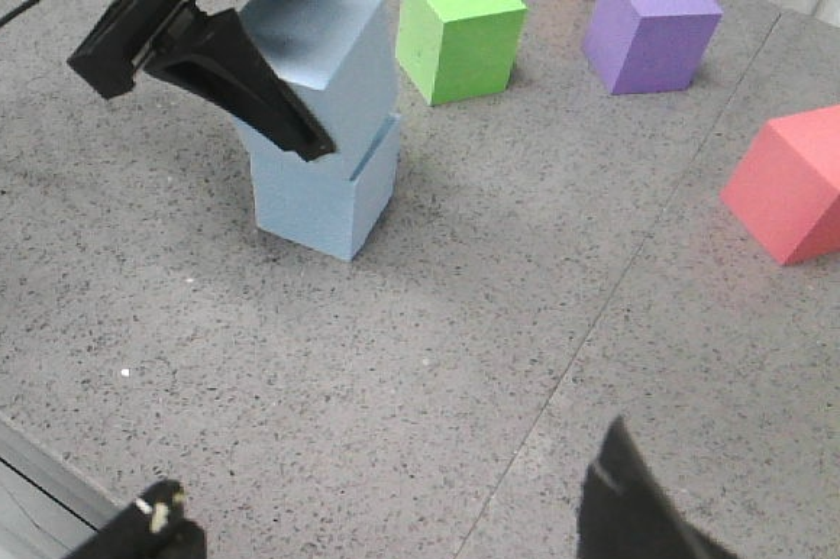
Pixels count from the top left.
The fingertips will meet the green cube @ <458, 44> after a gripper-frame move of 4.9 centimetres right, 8.2 centimetres up and 39.4 centimetres forward.
